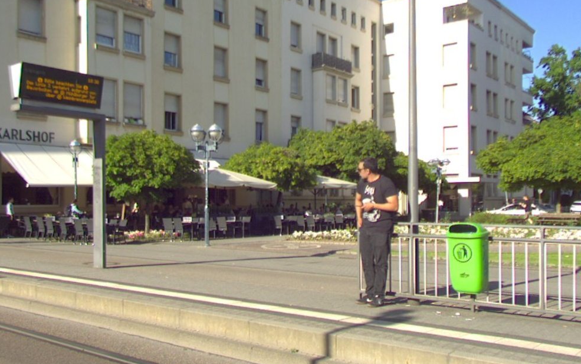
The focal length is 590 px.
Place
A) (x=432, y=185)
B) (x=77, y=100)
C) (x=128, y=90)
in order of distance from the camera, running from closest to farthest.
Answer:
(x=77, y=100)
(x=128, y=90)
(x=432, y=185)

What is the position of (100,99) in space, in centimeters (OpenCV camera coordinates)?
(-353, -149, 1069)

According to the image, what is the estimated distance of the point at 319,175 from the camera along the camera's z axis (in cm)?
3630

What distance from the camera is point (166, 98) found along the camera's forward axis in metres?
32.5

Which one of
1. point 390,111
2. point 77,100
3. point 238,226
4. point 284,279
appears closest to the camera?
point 284,279

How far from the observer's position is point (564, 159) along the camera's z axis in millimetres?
30762

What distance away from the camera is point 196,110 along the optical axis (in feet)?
111

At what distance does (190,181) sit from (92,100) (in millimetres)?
13271

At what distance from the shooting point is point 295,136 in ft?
140

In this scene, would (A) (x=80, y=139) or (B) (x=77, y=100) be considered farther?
(A) (x=80, y=139)

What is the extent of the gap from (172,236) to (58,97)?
14.0 m

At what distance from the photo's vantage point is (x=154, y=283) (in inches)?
339

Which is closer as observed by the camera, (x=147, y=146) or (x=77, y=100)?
(x=77, y=100)

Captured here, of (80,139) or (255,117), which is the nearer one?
(80,139)

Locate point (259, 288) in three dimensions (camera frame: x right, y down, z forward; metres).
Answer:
(-0.45, 1.48, 8.38)

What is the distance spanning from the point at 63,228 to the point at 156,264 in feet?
31.0

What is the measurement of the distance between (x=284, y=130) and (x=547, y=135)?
639 inches

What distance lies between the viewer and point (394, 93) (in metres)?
51.5

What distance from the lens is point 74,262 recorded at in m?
12.3

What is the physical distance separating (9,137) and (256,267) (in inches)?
687

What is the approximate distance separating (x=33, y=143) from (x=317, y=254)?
15.6 metres

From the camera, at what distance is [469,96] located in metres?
48.3

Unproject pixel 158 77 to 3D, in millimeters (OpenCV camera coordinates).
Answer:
(-7208, -5552, 31746)
